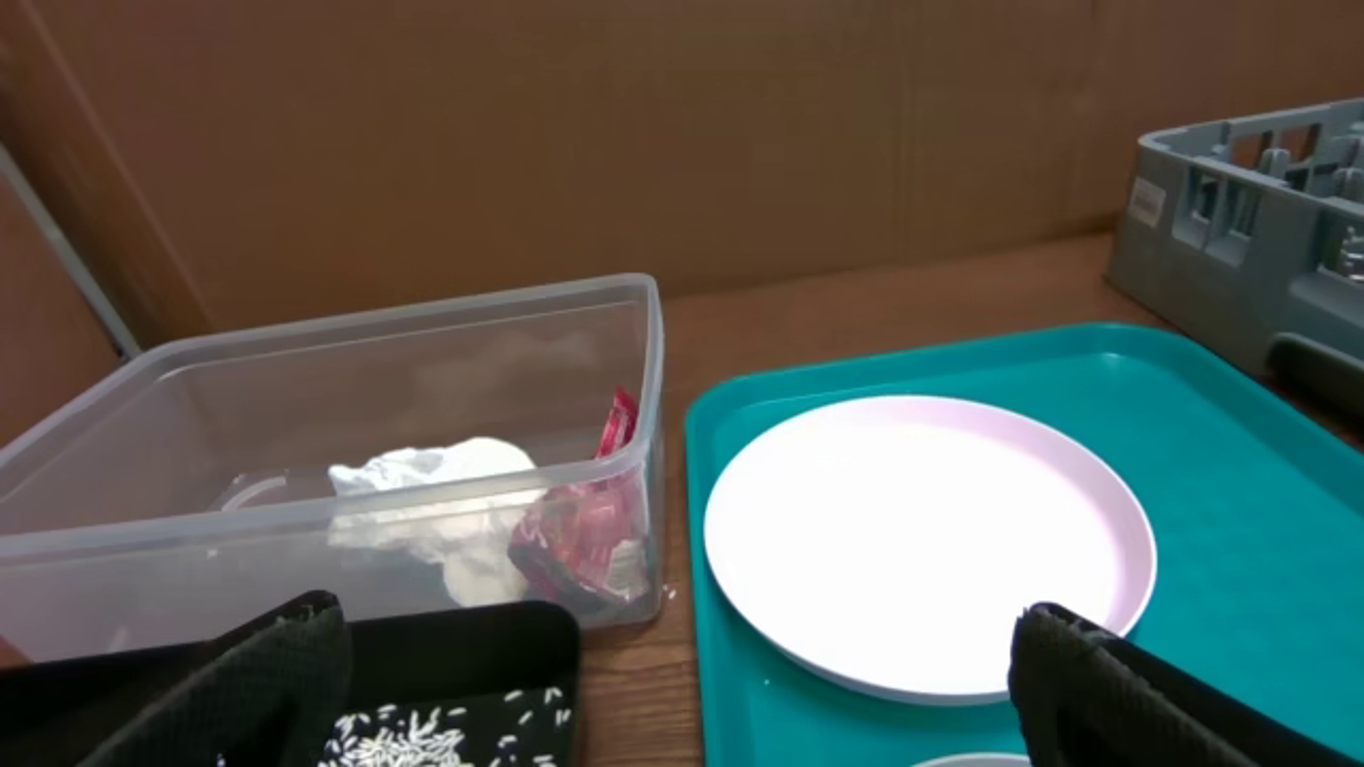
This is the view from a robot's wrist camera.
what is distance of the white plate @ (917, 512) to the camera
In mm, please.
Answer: 331 millimeters.
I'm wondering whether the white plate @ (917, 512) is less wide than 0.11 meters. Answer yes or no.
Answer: No.
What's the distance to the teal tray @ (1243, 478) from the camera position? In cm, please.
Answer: 32.4 centimeters.
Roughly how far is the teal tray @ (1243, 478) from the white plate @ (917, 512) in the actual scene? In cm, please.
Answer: 15.4 centimeters.
